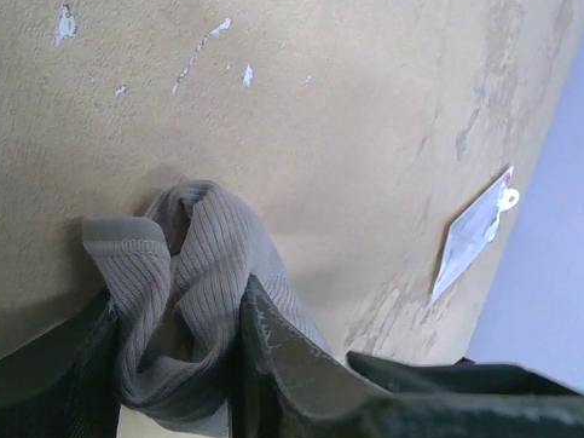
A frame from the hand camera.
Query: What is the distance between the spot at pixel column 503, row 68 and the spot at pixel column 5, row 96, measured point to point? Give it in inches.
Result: My estimate is 16.2 in.
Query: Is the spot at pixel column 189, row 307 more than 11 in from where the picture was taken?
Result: No
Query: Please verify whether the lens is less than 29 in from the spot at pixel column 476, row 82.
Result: Yes
